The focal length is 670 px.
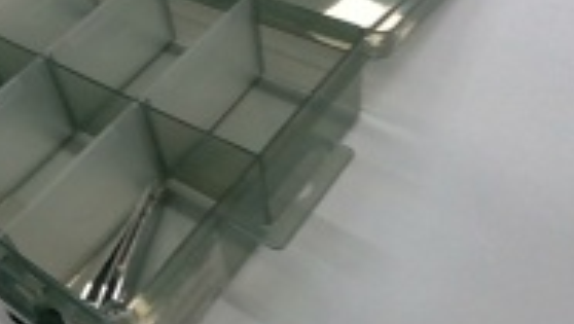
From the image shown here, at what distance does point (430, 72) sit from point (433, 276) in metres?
0.09

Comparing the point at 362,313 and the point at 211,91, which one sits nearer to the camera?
the point at 362,313

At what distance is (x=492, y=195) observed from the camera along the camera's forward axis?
0.23m

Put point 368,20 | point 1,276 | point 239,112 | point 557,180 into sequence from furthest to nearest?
point 368,20, point 239,112, point 557,180, point 1,276

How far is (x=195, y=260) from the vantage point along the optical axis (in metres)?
0.18

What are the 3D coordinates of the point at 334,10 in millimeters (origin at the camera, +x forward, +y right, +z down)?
(296, 20, -67)

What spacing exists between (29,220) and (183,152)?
0.183ft

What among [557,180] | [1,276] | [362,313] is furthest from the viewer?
[557,180]

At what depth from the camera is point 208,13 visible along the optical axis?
287 mm

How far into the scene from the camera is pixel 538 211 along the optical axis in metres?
0.23

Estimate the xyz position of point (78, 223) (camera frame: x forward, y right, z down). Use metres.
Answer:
(0.212, -0.067, 0.020)

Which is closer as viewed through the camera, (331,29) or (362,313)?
(362,313)

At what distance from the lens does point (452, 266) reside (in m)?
0.22

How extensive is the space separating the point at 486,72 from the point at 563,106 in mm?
31

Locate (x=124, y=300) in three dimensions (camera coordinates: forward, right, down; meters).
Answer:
(0.213, -0.052, 0.045)

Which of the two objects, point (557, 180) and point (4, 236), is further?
point (557, 180)

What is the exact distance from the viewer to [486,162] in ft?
0.80

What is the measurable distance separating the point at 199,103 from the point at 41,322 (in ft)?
0.32

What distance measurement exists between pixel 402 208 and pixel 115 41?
0.423ft

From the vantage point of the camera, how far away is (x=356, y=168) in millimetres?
245

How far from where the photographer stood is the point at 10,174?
0.796 ft

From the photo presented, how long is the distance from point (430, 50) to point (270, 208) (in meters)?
0.12

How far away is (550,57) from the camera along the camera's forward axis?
0.27 m
